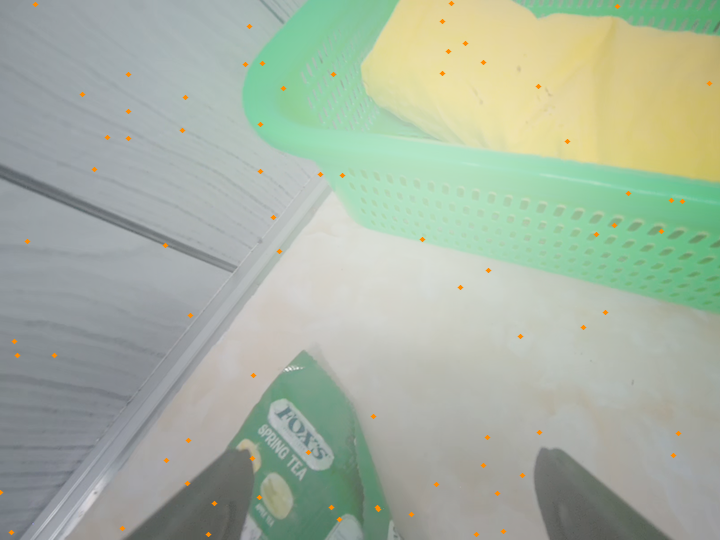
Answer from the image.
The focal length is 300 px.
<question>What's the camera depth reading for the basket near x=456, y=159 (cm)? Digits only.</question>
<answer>11.6</answer>
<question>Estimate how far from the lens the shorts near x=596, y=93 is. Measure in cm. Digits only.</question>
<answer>16.4</answer>
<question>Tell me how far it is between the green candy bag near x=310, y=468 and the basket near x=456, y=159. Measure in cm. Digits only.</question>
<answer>14.4</answer>
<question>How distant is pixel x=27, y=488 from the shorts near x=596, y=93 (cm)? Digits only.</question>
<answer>41.3</answer>
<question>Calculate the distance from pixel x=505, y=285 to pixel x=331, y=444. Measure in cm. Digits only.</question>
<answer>13.2</answer>
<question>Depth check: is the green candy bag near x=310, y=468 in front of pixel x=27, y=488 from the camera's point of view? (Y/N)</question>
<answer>Y</answer>
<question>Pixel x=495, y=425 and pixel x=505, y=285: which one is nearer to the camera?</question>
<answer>pixel x=495, y=425</answer>
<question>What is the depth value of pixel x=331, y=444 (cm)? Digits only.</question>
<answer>14.9</answer>
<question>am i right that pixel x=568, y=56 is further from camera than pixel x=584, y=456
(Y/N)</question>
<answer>Y</answer>
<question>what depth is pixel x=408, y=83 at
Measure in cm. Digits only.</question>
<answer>20.7</answer>
